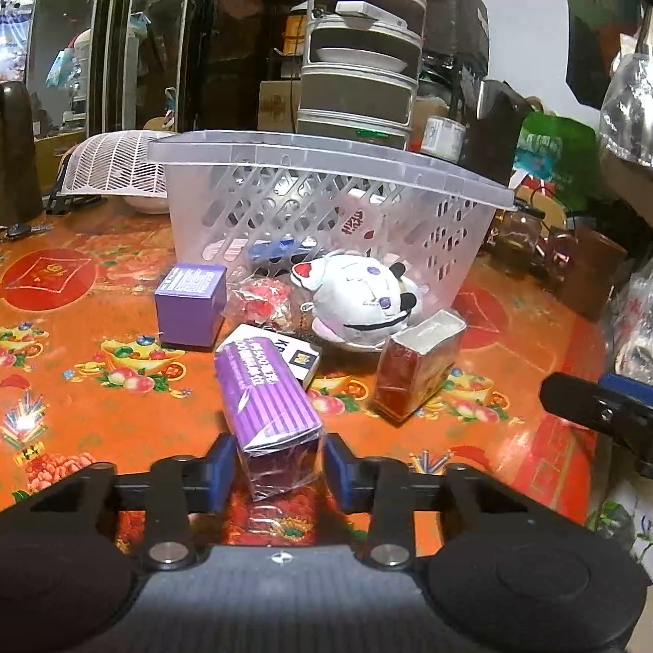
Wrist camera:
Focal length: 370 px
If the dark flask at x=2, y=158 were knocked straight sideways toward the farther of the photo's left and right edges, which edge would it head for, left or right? Right.
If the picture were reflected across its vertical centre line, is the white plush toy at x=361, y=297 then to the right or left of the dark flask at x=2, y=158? Left.
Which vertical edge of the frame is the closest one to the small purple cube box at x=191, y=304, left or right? Left.
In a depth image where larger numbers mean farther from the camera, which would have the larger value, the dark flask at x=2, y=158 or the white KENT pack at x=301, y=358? The dark flask.
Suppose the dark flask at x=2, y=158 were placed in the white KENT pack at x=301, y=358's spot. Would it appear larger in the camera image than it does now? Yes.
